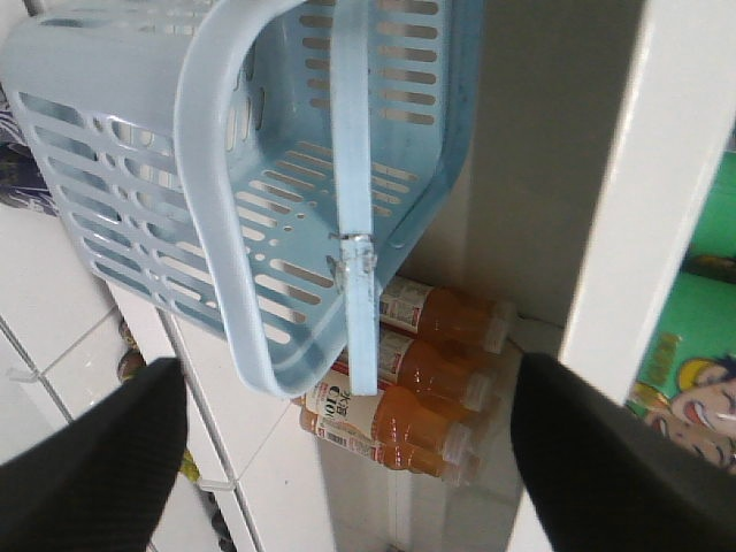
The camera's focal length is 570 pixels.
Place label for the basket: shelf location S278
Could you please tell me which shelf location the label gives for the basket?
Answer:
S278
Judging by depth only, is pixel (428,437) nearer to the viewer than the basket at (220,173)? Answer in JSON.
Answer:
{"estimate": false}
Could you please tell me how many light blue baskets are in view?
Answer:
One basket
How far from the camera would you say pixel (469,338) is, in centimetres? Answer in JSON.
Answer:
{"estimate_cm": 67.3}
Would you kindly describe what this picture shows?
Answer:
A light blue plastic basket with slotted sides and a handle sits near several orange-brown bottles with pale caps, with dark gripper fingers at the edge of the view.
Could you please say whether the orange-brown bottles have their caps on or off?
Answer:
Caps on
